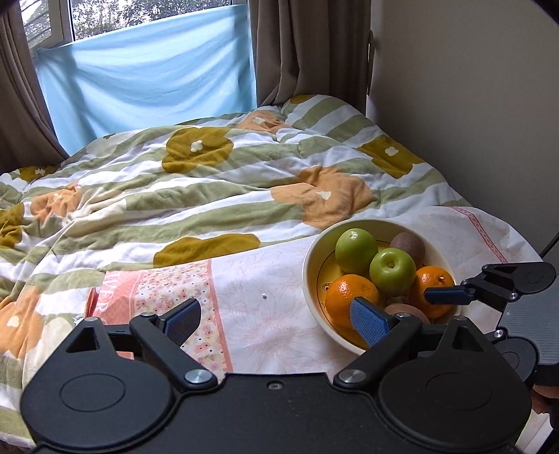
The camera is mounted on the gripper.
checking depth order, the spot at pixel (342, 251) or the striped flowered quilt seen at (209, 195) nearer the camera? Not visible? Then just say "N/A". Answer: It looks like the spot at pixel (342, 251) is nearer.
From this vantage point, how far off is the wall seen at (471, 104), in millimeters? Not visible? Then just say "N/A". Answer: Close to 663 millimeters.
